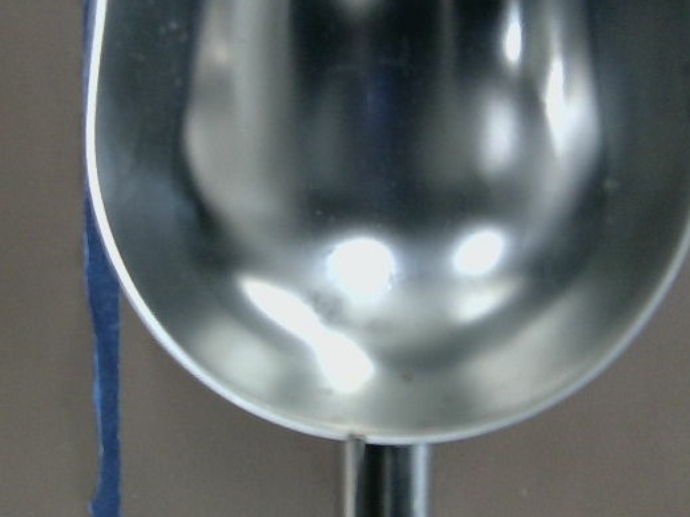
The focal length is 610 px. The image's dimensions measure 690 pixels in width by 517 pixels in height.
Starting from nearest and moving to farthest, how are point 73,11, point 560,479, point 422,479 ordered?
point 422,479 → point 73,11 → point 560,479

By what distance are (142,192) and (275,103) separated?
0.109 feet

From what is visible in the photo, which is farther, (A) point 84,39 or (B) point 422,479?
(A) point 84,39

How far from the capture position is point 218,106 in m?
0.127

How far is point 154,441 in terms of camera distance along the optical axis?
18.0 cm

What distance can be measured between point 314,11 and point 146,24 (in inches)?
1.36

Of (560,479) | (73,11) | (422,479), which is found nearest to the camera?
(422,479)

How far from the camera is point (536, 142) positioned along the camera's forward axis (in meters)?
0.132

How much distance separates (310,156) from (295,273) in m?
0.025

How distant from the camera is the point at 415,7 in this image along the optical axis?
0.129 meters

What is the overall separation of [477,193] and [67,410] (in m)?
0.132

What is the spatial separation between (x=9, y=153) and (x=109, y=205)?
0.228ft

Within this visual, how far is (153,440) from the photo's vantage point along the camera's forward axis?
18.0cm

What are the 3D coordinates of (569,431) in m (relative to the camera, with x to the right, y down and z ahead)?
(0.064, 0.049, 0.179)

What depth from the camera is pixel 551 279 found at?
5.07 inches

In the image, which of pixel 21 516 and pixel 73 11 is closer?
pixel 73 11

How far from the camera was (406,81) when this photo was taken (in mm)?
130

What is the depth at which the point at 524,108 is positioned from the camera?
13.1cm

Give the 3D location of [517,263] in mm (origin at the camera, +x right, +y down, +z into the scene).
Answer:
(36, 1, 130)

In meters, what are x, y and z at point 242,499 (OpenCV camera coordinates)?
(-0.030, 0.071, 0.183)

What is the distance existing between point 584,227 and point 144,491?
143 millimetres

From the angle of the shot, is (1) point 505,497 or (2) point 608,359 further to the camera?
(1) point 505,497

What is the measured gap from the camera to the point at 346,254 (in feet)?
0.428
